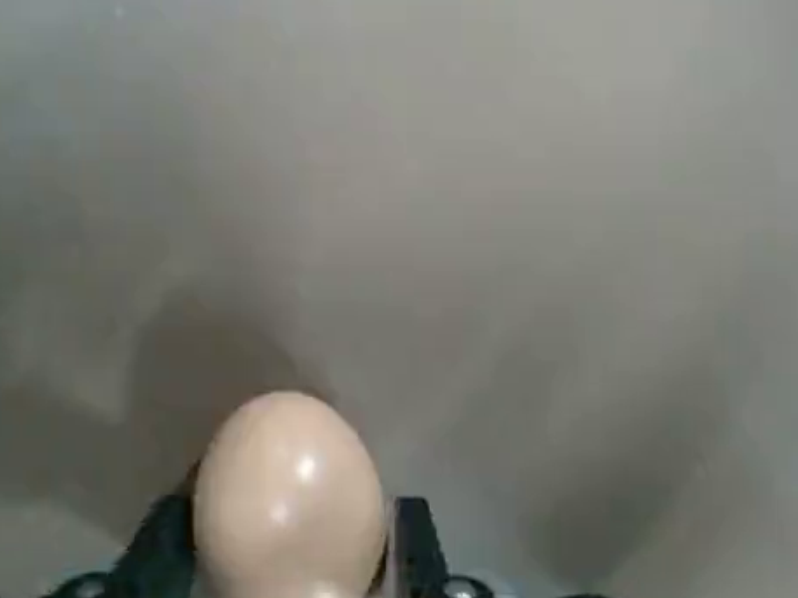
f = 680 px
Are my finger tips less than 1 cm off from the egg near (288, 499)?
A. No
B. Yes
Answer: A
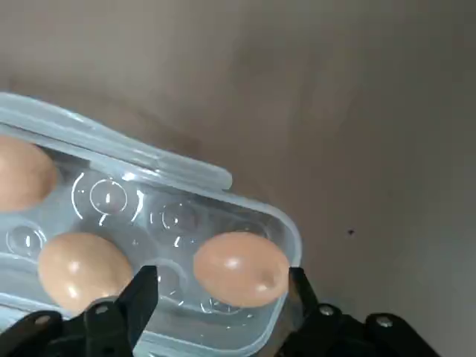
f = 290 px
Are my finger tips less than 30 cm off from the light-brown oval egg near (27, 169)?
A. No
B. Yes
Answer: B
